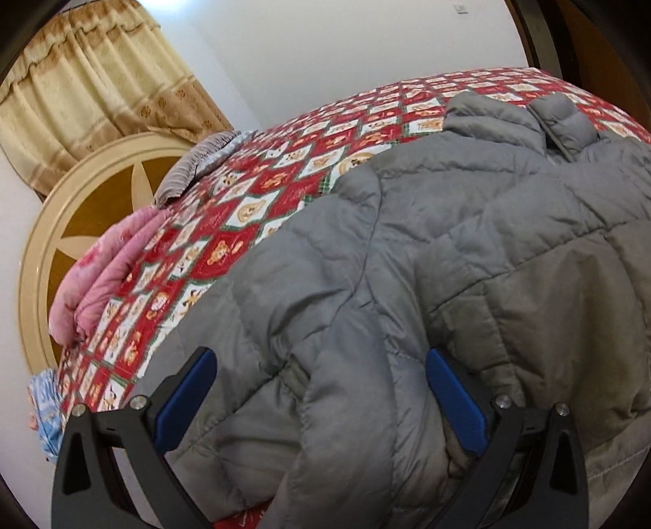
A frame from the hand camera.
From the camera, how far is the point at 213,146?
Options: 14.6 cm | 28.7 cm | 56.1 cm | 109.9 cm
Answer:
109.9 cm
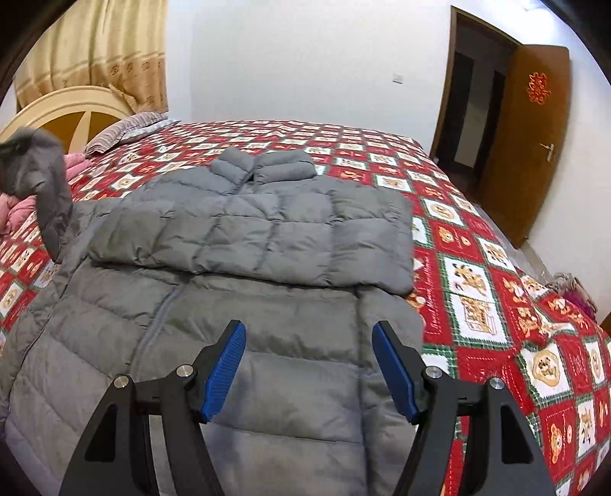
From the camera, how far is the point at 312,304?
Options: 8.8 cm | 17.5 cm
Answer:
17.5 cm
